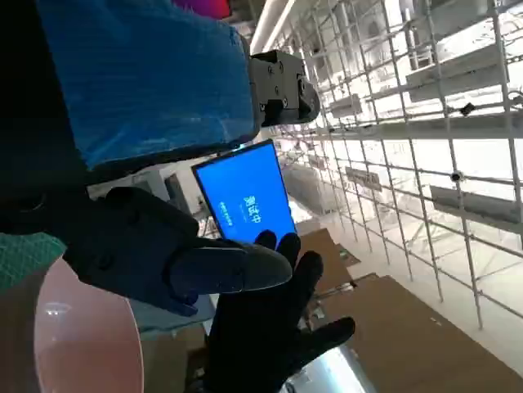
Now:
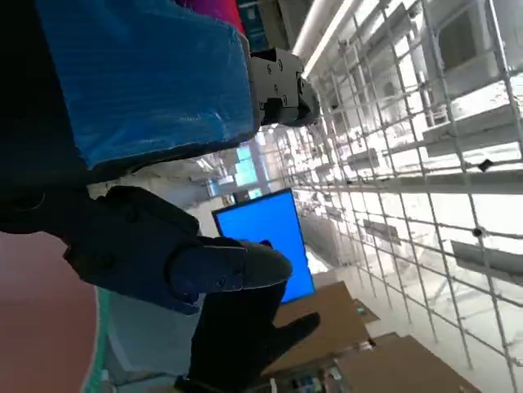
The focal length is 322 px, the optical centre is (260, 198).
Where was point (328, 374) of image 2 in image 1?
[312, 314]
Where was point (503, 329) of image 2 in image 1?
[473, 266]
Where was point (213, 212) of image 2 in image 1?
[193, 167]
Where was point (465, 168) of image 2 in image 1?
[447, 112]
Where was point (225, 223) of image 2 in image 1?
[207, 179]
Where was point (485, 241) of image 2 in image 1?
[462, 185]
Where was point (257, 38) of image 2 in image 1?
out of view
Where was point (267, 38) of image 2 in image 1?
out of view
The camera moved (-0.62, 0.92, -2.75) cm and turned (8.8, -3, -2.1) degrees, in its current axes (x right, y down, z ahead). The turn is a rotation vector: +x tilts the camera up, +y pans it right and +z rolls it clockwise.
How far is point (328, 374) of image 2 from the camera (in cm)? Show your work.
Same point in image 1: (312, 314)
Lens distortion: small
Without the rotation = (312, 314) rotated by (-8.8, 3, 2.1) degrees = (328, 378)
Disparity in y = 378 − 374 = 4 px, too small to triangulate
Estimated depth ≈ 328.0 cm
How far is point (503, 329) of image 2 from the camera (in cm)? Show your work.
Same point in image 1: (473, 266)
Lens distortion: small
Without the rotation = (473, 266) rotated by (-8.8, 3, 2.1) degrees = (506, 333)
Disparity in y = 333 − 329 = 4 px, too small to triangulate
Estimated depth ≈ 293.1 cm
